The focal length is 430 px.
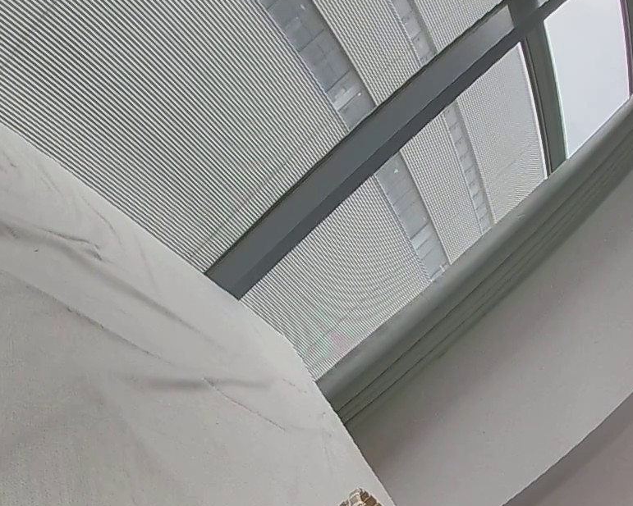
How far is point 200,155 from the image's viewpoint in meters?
1.27

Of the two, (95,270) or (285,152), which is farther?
(285,152)

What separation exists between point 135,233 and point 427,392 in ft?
5.28

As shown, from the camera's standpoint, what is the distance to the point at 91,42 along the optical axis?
96.5 cm

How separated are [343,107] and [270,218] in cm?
45.0

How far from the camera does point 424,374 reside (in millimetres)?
2096

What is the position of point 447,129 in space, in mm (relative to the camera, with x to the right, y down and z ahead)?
(492, -471, 1649)

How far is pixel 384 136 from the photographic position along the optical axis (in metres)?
1.50

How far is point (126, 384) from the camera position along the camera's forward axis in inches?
16.12

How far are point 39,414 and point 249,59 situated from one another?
118.2 cm

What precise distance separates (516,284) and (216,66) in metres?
1.72

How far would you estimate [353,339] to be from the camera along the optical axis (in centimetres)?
191.5

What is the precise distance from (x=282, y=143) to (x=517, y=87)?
42.42 inches

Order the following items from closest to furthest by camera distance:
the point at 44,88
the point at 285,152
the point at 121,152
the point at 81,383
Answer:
1. the point at 81,383
2. the point at 44,88
3. the point at 121,152
4. the point at 285,152

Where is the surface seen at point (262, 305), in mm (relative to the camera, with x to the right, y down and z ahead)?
(-196, 190, 1563)

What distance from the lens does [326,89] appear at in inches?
55.55

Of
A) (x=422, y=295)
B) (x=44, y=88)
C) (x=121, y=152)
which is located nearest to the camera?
(x=44, y=88)

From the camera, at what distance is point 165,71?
1107mm

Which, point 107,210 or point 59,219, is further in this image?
point 107,210

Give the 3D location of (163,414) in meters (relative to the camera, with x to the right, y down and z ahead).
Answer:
(-0.166, 0.175, 0.425)

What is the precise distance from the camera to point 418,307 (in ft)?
6.24

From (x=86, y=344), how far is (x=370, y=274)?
1452mm

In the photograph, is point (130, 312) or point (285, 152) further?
point (285, 152)
